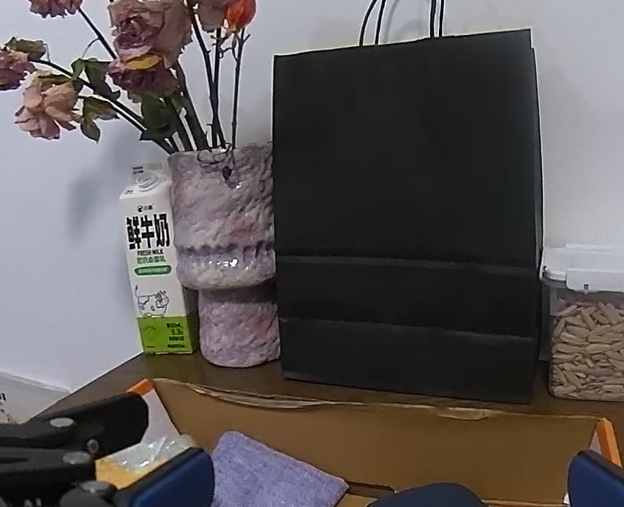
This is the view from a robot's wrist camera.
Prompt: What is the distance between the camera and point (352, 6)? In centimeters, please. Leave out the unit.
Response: 57.5

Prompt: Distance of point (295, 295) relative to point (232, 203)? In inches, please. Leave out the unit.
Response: 4.6

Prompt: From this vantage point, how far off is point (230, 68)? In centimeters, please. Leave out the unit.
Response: 60.7

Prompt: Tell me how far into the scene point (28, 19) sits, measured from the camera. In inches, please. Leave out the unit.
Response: 32.7

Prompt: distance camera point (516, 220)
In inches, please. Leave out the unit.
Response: 17.0

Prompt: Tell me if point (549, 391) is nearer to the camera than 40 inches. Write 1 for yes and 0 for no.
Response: 1

